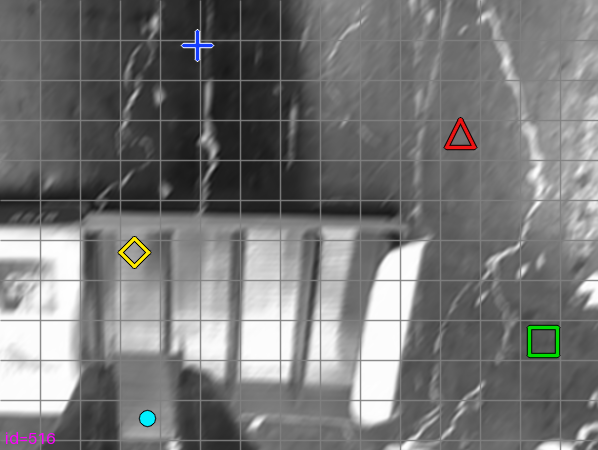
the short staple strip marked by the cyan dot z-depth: 151mm
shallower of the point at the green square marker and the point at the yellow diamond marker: The point at the yellow diamond marker
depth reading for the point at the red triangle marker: 154mm
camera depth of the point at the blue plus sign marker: 142mm
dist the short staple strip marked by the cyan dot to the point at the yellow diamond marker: 31mm
